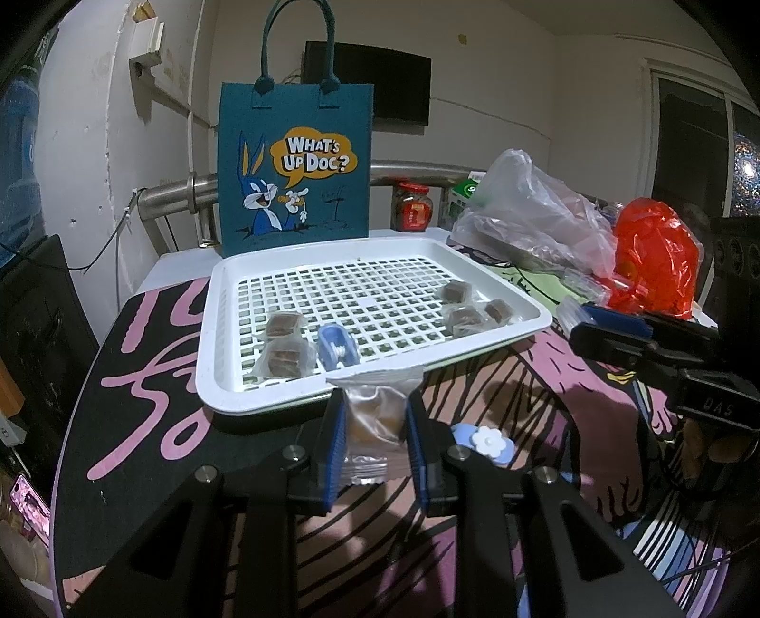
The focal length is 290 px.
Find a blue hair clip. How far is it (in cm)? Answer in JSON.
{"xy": [337, 344], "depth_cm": 21.6}
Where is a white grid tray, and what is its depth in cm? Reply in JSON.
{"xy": [213, 333], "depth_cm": 20.5}
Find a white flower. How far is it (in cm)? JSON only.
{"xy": [482, 442], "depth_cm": 15.2}
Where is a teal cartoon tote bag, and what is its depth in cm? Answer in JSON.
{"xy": [297, 161], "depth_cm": 41.6}
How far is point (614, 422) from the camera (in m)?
0.181
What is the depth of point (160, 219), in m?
0.494
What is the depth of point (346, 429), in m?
0.112
